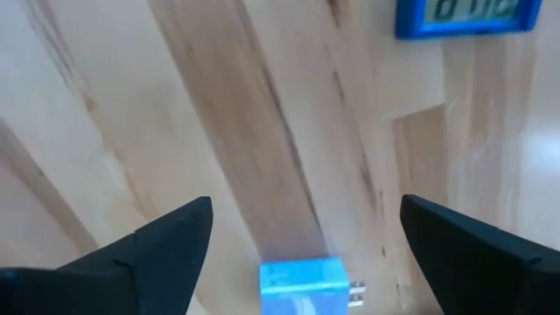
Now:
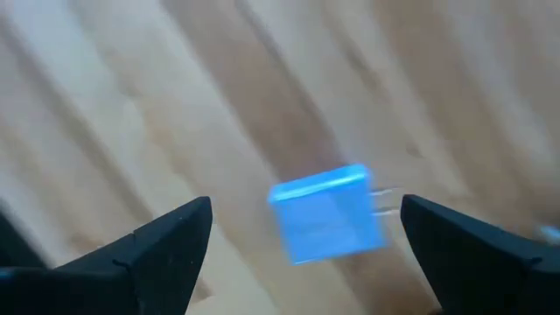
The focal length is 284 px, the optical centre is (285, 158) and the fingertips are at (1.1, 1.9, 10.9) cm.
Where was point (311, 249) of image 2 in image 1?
out of view
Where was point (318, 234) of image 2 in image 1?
out of view
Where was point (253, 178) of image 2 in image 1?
[235, 250]
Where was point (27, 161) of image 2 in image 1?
out of view
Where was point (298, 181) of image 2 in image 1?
[282, 267]
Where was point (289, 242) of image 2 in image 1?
out of view
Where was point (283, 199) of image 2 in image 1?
[270, 293]
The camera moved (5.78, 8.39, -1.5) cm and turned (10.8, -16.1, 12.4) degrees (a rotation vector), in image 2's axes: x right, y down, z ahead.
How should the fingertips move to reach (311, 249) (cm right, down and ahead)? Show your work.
Same point in image 1: out of view, so can't triangulate
Depth by eye ≈ 16.4 cm
Right of the camera = (x - centre x) * depth / focal length = (311 - 285) * 16.4 / 284 = 1.5 cm
Down from the camera = (y - centre y) * depth / focal length = (249 - 158) * 16.4 / 284 = 5.3 cm
Offset = (right, down, depth) - fingertips = (1.5, 5.3, 16.4) - (1.1, 1.9, 10.9) = (0.4, 3.4, 5.5) cm
Between the fingers? no
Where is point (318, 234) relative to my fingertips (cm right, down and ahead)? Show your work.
Same point in image 1: out of view, so can't triangulate
Depth by eye ≈ 16.1 cm
Right of the camera = (x - centre x) * depth / focal length = (318 - 285) * 16.1 / 284 = 1.9 cm
Down from the camera = (y - centre y) * depth / focal length = (234 - 158) * 16.1 / 284 = 4.3 cm
Offset = (right, down, depth) - fingertips = (1.9, 4.3, 16.1) - (1.1, 1.9, 10.9) = (0.8, 2.4, 5.2) cm
Between the fingers? no
